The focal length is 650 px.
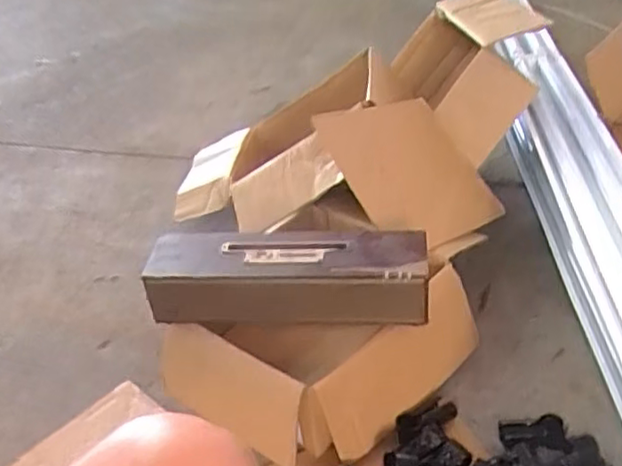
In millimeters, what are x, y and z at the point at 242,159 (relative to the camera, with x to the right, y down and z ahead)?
(-166, -177, 1568)

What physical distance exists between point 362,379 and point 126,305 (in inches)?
22.33

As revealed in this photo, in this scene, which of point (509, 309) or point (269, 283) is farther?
point (509, 309)

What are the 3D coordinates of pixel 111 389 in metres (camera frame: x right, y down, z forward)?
(-0.320, 0.250, 1.042)

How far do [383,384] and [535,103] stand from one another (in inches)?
26.12

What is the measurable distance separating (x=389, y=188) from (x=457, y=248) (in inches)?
6.91

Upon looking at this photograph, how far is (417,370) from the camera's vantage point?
2.862 feet

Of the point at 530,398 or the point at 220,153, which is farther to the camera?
the point at 220,153

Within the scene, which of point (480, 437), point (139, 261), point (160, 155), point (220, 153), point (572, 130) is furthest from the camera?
point (160, 155)

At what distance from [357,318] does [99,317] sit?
53.8 centimetres

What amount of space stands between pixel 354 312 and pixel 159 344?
370 mm

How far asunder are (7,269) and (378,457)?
3.243 ft

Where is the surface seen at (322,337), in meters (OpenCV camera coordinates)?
(0.017, 0.148, 0.920)

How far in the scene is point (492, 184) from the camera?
1.484 m

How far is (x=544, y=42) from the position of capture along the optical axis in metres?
1.465

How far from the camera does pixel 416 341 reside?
2.820 feet

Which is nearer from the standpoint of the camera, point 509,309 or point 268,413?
point 268,413

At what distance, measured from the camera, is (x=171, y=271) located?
35.98 inches

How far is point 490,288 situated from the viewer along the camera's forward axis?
1.203 m

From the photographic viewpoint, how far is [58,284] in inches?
53.42

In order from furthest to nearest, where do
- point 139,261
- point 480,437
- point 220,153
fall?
point 220,153, point 139,261, point 480,437

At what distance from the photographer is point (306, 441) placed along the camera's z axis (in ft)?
2.846

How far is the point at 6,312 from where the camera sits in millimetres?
1306
